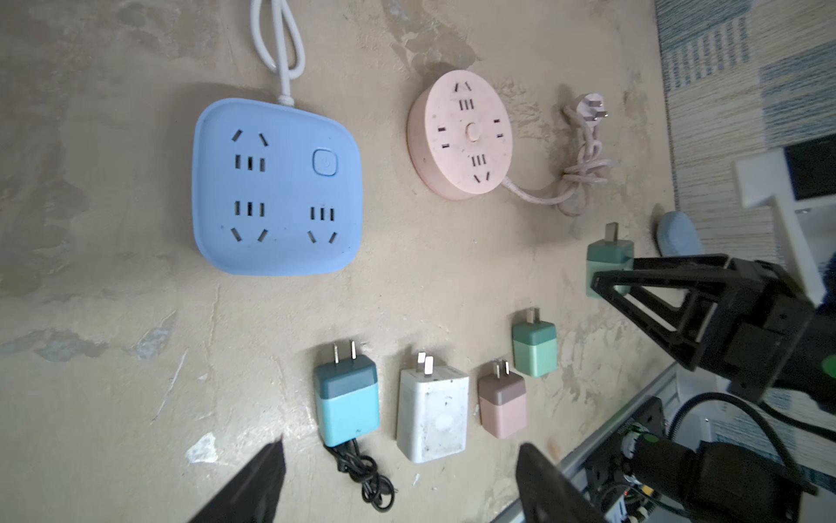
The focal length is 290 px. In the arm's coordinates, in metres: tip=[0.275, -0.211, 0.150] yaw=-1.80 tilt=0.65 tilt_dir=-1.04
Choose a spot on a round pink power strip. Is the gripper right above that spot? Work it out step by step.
Round pink power strip: at (460, 142)
Spot straight below the gripper: (315, 322)
Error right in the picture ≈ 0.120 m
Error up in the picture ≈ 0.134 m
Picture right, in the arm's axes = (cos(yaw), sin(yaw)) = (cos(-1.80), sin(-1.80)) = (-0.227, -0.974)
Picture up, in the arm's axes = (-sin(yaw), cos(yaw)) = (0.974, -0.227)
Move = error right × picture right + error up × picture up = 0.120 × (-0.227, -0.974) + 0.134 × (0.974, -0.227) = (0.103, -0.147) m
New position = tip + move = (0.275, -0.211) + (0.103, -0.147) = (0.378, -0.358) m
Distance to move = √(0.103² + (-0.147)²) = 0.179 m
Lined up (within 0.02 m)? 0.179 ≥ 0.02, so no
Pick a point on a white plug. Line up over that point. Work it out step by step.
White plug: at (433, 387)
Spot straight below the gripper: (315, 322)
Error right in the picture ≈ 0.085 m
Error up in the picture ≈ -0.053 m
Picture right, in the arm's axes = (cos(yaw), sin(yaw)) = (cos(-1.80), sin(-1.80)) = (-0.227, -0.974)
Picture up, in the arm's axes = (-sin(yaw), cos(yaw)) = (0.974, -0.227)
Move = error right × picture right + error up × picture up = 0.085 × (-0.227, -0.974) + (-0.053) × (0.974, -0.227) = (-0.071, -0.071) m
New position = tip + move = (0.275, -0.211) + (-0.071, -0.071) = (0.204, -0.282) m
Distance to move = √((-0.071)² + (-0.071)²) = 0.100 m
Lined up before the move (within 0.02 m)? 0.100 ≥ 0.02, so no
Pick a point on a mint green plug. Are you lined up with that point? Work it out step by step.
Mint green plug: at (535, 334)
Spot straight below the gripper: (315, 322)
Error right in the picture ≈ 0.217 m
Error up in the picture ≈ -0.035 m
Picture right, in the arm's axes = (cos(yaw), sin(yaw)) = (cos(-1.80), sin(-1.80)) = (-0.227, -0.974)
Picture up, in the arm's axes = (-sin(yaw), cos(yaw)) = (0.974, -0.227)
Move = error right × picture right + error up × picture up = 0.217 × (-0.227, -0.974) + (-0.035) × (0.974, -0.227) = (-0.083, -0.203) m
New position = tip + move = (0.275, -0.211) + (-0.083, -0.203) = (0.192, -0.414) m
Distance to move = √((-0.083)² + (-0.203)²) = 0.219 m
Lined up (within 0.02 m)? 0.219 ≥ 0.02, so no
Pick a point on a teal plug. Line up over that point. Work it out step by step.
Teal plug: at (344, 380)
Spot straight below the gripper: (315, 322)
Error right in the picture ≈ 0.015 m
Error up in the picture ≈ -0.034 m
Picture right, in the arm's axes = (cos(yaw), sin(yaw)) = (cos(-1.80), sin(-1.80)) = (-0.227, -0.974)
Picture up, in the arm's axes = (-sin(yaw), cos(yaw)) = (0.974, -0.227)
Move = error right × picture right + error up × picture up = 0.015 × (-0.227, -0.974) + (-0.034) × (0.974, -0.227) = (-0.037, -0.007) m
New position = tip + move = (0.275, -0.211) + (-0.037, -0.007) = (0.238, -0.218) m
Distance to move = √((-0.037)² + (-0.007)²) = 0.038 m
Lined up before the move (within 0.02 m)? 0.038 ≥ 0.02, so no
